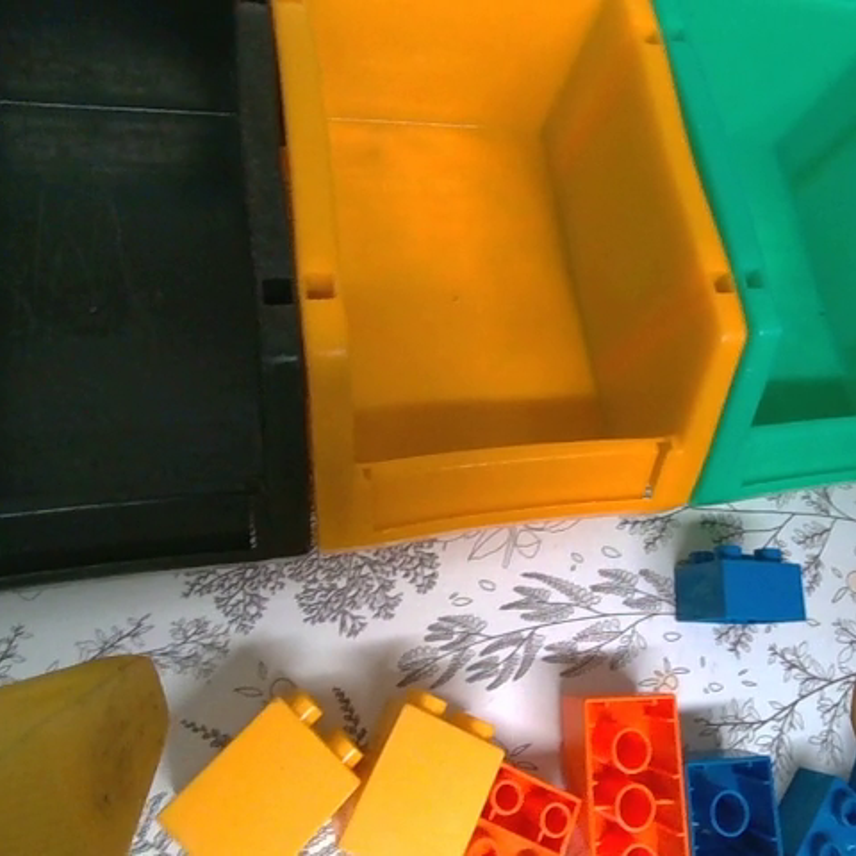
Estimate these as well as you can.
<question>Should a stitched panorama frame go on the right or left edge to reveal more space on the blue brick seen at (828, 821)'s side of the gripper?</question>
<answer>right</answer>
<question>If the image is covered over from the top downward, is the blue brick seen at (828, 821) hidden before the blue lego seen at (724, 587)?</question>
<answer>no</answer>
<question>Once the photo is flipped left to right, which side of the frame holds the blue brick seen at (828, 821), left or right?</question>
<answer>left</answer>
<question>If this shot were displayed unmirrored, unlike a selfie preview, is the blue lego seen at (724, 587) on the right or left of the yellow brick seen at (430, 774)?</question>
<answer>right</answer>
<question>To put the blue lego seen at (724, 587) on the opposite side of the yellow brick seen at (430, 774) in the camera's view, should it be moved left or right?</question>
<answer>left</answer>
